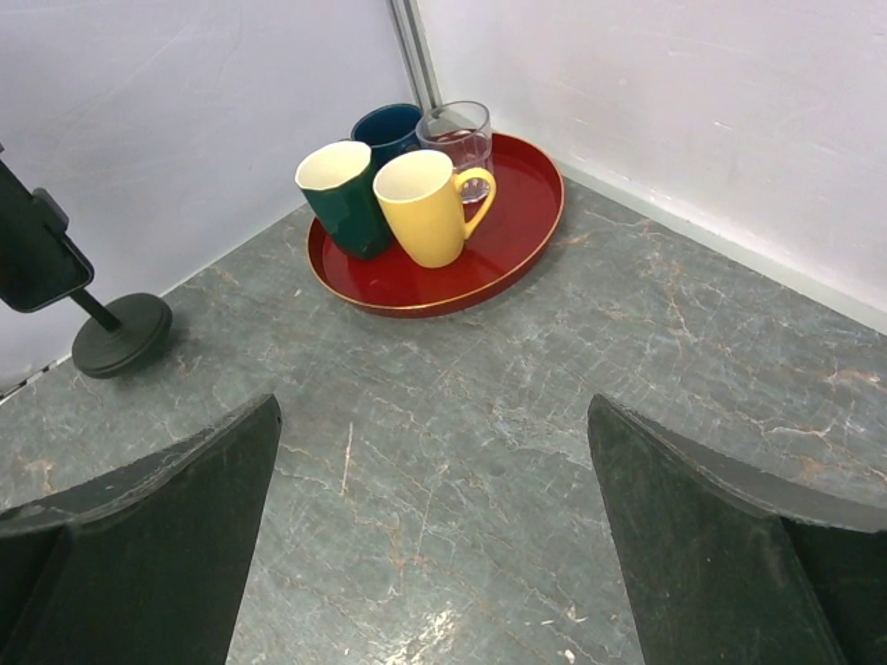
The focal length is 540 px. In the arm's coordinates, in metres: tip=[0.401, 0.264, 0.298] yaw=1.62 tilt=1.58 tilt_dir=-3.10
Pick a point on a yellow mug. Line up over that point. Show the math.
Yellow mug: pixel (417, 187)
Going straight down, the gripper lands at: (525, 636)
Offset right in the picture ≈ -0.054 m
Offset up in the picture ≈ 0.370 m
Picture right, in the arm's axes = (cos(yaw), sin(yaw)) = (cos(1.62), sin(1.62)) = (-0.049, 0.999)
Picture up, in the arm's axes = (-sin(yaw), cos(yaw)) = (-0.999, -0.049)
Move = offset right × picture right + offset up × picture up = -0.054 × (-0.049, 0.999) + 0.370 × (-0.999, -0.049) = (-0.367, -0.072) m
Target = tip + move = (0.401, 0.264) + (-0.367, -0.072) = (0.034, 0.192) m
Distance to move = √((-0.367)² + (-0.072)²) = 0.374 m
Lined up before the move (within 0.02 m)? 0.374 ≥ 0.02, so no
